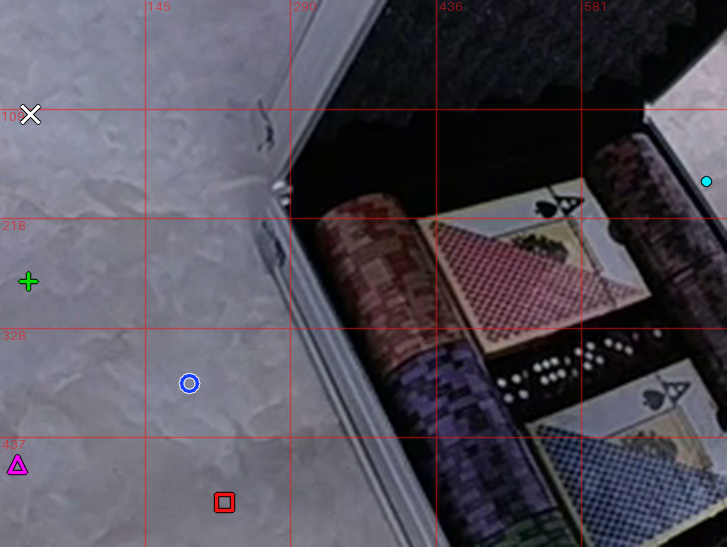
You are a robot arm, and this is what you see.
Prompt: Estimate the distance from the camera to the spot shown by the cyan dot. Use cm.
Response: ~49.3 cm

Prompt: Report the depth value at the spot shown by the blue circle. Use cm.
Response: ~35.5 cm

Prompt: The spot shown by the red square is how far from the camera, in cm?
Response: ~33.4 cm

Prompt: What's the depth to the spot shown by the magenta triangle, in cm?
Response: ~31.9 cm

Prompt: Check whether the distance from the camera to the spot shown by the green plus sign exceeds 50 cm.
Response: nope

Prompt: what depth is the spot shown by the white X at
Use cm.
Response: ~40.1 cm

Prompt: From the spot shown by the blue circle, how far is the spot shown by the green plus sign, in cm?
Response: ~7.6 cm

